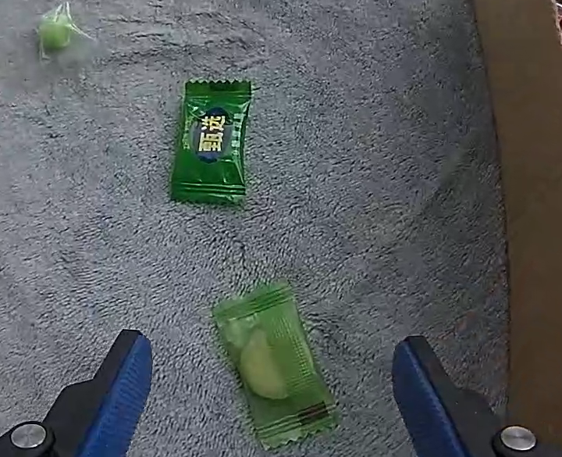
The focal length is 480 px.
Given the small round green candy located at (55, 31) and the pale green candy packet located at (275, 363), the farther one from the lens is the small round green candy.
For the dark green packet located at (211, 141) versus the cardboard box located at (546, 164), closer to the camera is the cardboard box.
The point at (233, 154) sits one hundred fifty-nine millimetres from the camera.
The camera sees the point at (352, 46) at a depth of one hundred eighty-seven millimetres.
The camera sees the point at (115, 202) at a depth of one hundred fifty-four millimetres.
The vector from the point at (352, 46) to the dark green packet located at (211, 141) has a length of seventy-five millimetres.
The estimated depth of the point at (353, 362) from the camera is one hundred forty-one millimetres.
